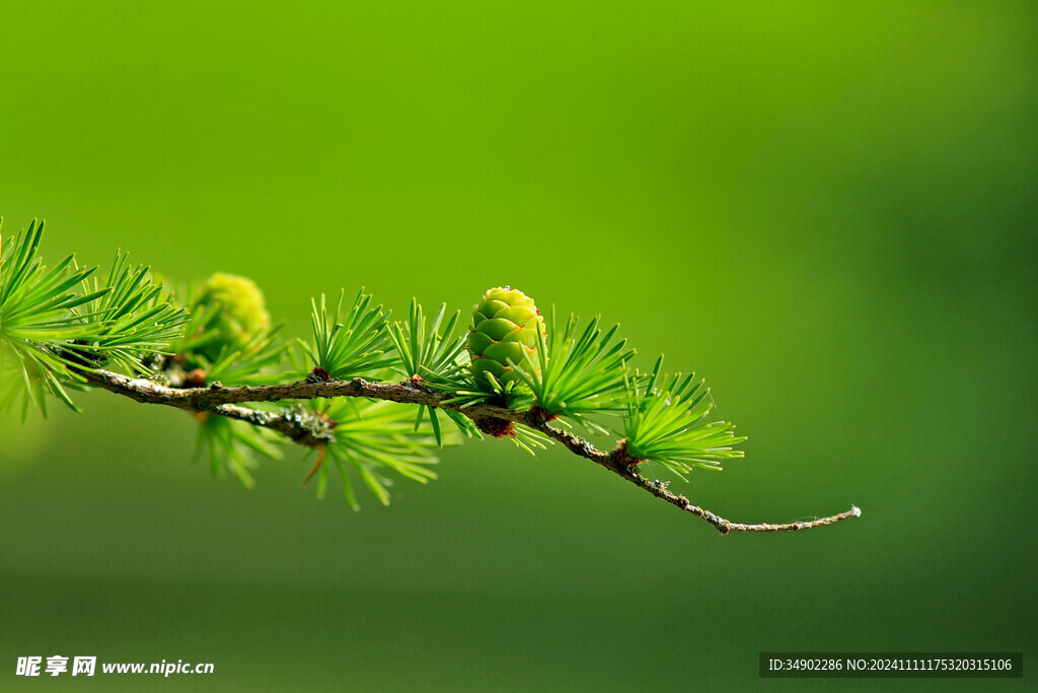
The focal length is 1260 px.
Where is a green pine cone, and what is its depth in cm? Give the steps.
Position in the image: (505, 335)
Endpoints: (499, 383), (511, 288)
Span in the image = sqrt((511 - 499)^2 + (383 - 288)^2) = 96 px
Actual span ≈ 2.3 cm
Depth = focal length * actual span / span in the image = 1260 * 2.3 / 96 = 30.2 cm
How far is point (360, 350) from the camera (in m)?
0.327
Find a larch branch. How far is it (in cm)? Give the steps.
Position in the image: (405, 395)
Endpoints: (88, 376), (861, 513)
Span in the image = sqrt((861 - 88)^2 + (513 - 376)^2) = 785 px
Actual span ≈ 18.8 cm
Depth = focal length * actual span / span in the image = 1260 * 18.8 / 785 = 30.2 cm
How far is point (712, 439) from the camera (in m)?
0.305
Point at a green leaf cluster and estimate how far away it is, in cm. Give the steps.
Position in the image: (676, 424)
Endpoints: (629, 386), (735, 459)
Span in the image = sqrt((735 - 629)^2 + (459 - 386)^2) = 129 px
Actual span ≈ 3.1 cm
Depth = focal length * actual span / span in the image = 1260 * 3.1 / 129 = 30.3 cm
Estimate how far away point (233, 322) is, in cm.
38.0
